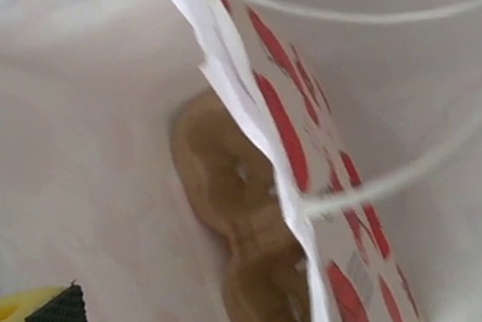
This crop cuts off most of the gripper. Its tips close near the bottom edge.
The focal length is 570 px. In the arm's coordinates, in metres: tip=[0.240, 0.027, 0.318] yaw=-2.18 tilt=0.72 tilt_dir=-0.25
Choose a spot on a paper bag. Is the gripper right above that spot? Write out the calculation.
Paper bag: at (53, 45)
Going straight down, the gripper lands at: (435, 251)
Offset right in the picture ≈ -0.162 m
Offset up in the picture ≈ 0.100 m
Picture right, in the arm's axes = (cos(yaw), sin(yaw)) = (cos(-2.18), sin(-2.18)) = (-0.572, -0.820)
Picture up, in the arm's axes = (-sin(yaw), cos(yaw)) = (0.820, -0.572)
Move = offset right × picture right + offset up × picture up = -0.162 × (-0.572, -0.820) + 0.100 × (0.820, -0.572) = (0.175, 0.076) m
Target = tip + move = (0.240, 0.027) + (0.175, 0.076) = (0.415, 0.103) m
Length of the move = √(0.175² + 0.076²) = 0.191 m
Lined up (within 0.02 m)? 0.191 ≥ 0.02, so no
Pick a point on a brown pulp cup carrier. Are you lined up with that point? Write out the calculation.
Brown pulp cup carrier: at (225, 174)
Going straight down, the gripper lands at: (435, 251)
Offset right in the picture ≈ -0.142 m
Offset up in the picture ≈ 0.052 m
Picture right, in the arm's axes = (cos(yaw), sin(yaw)) = (cos(-2.18), sin(-2.18)) = (-0.572, -0.820)
Picture up, in the arm's axes = (-sin(yaw), cos(yaw)) = (0.820, -0.572)
Move = offset right × picture right + offset up × picture up = -0.142 × (-0.572, -0.820) + 0.052 × (0.820, -0.572) = (0.124, 0.087) m
Target = tip + move = (0.240, 0.027) + (0.124, 0.087) = (0.364, 0.114) m
Length of the move = √(0.124² + 0.087²) = 0.151 m
Lined up (within 0.02 m)? 0.151 ≥ 0.02, so no
